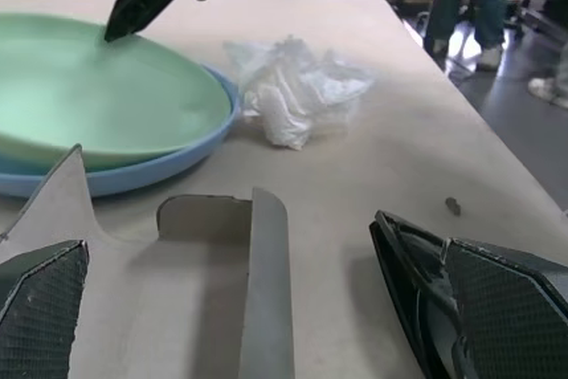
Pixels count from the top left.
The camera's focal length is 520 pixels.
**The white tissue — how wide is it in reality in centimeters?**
8.5

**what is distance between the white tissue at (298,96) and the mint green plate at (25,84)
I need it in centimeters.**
16.5

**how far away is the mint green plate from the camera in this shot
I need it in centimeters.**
31.5

